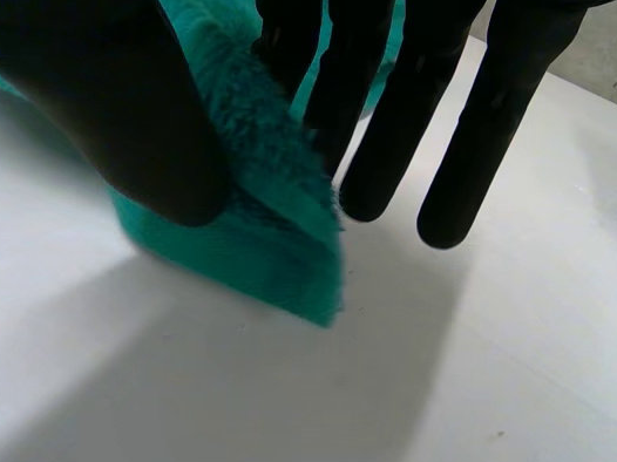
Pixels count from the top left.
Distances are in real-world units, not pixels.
| pixel [122, 271] → pixel [332, 335] length | 6.7 centimetres |
| depth at pixel [332, 335] | 14.4 centimetres |
| pixel [242, 312] depth (from camera) | 14.0 centimetres |
| pixel [96, 282] camera depth | 13.3 centimetres |
| pixel [465, 252] camera depth | 19.1 centimetres |
| true distance pixel [470, 36] to pixel [465, 252] | 48.3 centimetres |
| est. distance pixel [96, 282] to pixel [348, 243] | 8.8 centimetres |
| pixel [348, 243] observed depth | 17.5 centimetres |
